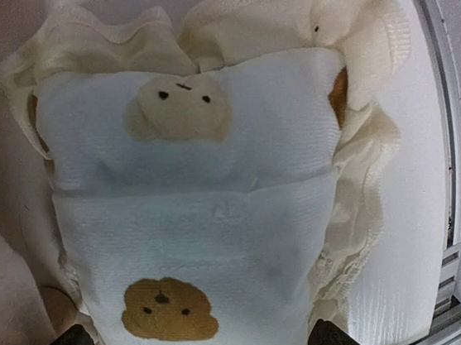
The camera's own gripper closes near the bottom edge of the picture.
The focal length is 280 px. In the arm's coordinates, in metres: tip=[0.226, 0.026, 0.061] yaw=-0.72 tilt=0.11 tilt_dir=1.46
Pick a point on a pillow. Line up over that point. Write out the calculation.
Pillow: at (193, 182)
Where the gripper would land: (204, 320)
Offset right in the picture ≈ -0.003 m
Offset up in the picture ≈ 0.055 m
Picture right, in the arm's axes = (cos(yaw), sin(yaw)) = (cos(-0.72), sin(-0.72)) = (0.752, -0.659)
Picture up, in the arm's axes = (-sin(yaw), cos(yaw)) = (0.659, 0.752)
Move = offset right × picture right + offset up × picture up = -0.003 × (0.752, -0.659) + 0.055 × (0.659, 0.752) = (0.034, 0.043) m
Goal = tip + move = (0.226, 0.026) + (0.034, 0.043) = (0.260, 0.069) m
Length of the move = √(0.034² + 0.043²) = 0.055 m
Lined up before moving (within 0.02 m)? 0.055 ≥ 0.02, so no
